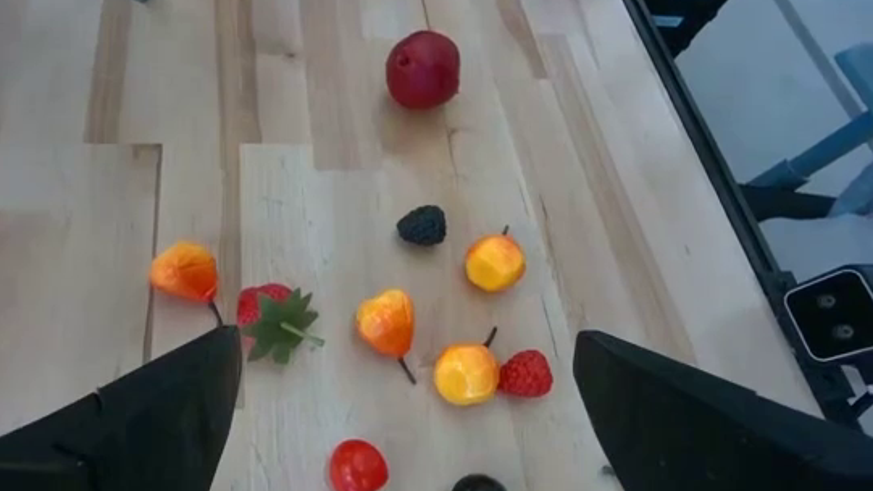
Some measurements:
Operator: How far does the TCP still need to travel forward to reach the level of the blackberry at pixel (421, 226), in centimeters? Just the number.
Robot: 17.8
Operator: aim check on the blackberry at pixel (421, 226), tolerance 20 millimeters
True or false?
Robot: false
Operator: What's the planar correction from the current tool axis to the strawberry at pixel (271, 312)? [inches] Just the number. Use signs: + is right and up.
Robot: [-2.0, -1.9]
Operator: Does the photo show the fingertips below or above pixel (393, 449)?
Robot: above
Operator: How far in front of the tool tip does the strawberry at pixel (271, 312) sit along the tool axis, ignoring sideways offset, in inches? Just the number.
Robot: 4.6
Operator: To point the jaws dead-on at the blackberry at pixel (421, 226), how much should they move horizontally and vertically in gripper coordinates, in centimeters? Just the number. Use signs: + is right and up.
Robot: [2.1, -2.6]
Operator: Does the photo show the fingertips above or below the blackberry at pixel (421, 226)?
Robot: below
